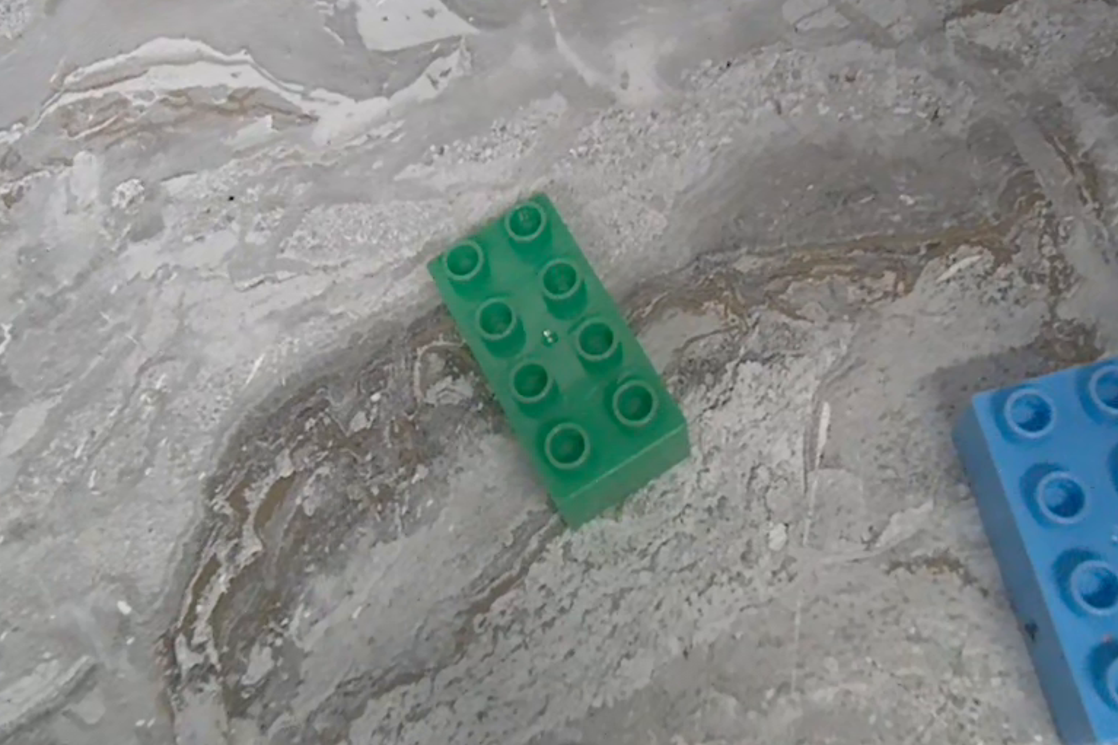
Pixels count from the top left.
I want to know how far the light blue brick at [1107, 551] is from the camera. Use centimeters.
The light blue brick at [1107, 551] sits about 18.0 centimeters away.
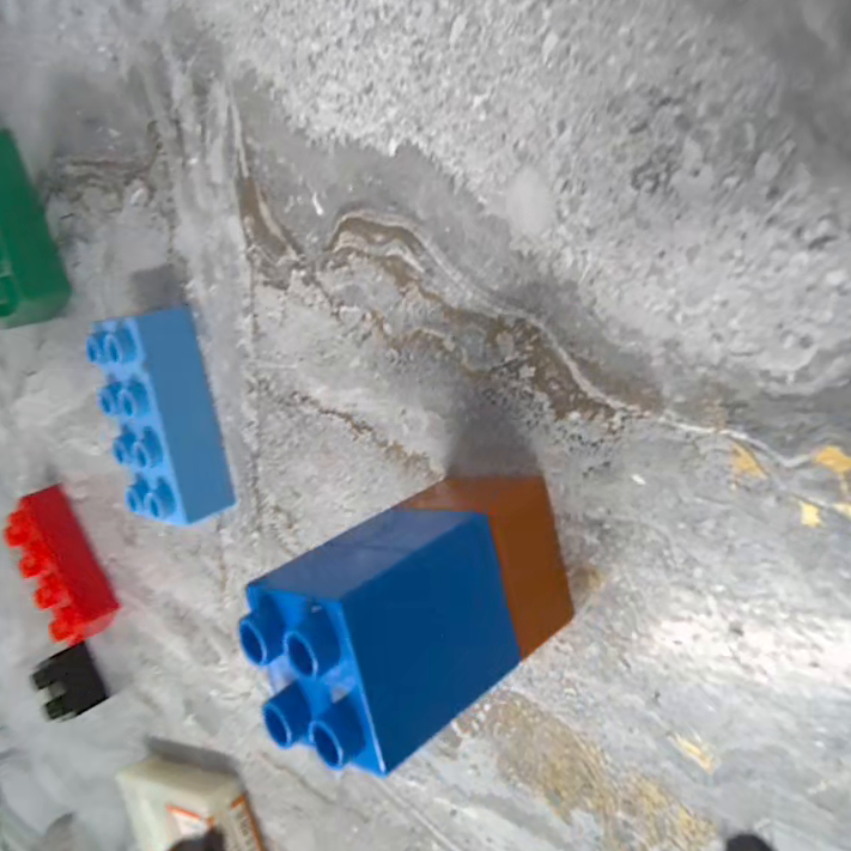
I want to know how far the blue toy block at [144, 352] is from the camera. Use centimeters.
The blue toy block at [144, 352] sits about 24.1 centimeters away.
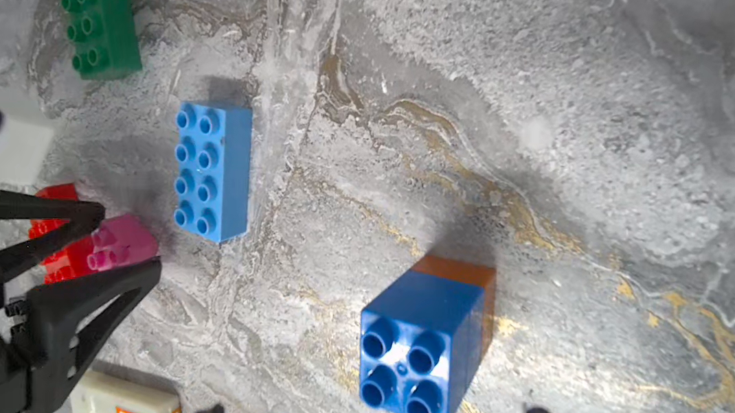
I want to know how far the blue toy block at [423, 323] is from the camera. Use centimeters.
The blue toy block at [423, 323] sits about 14.4 centimeters away.
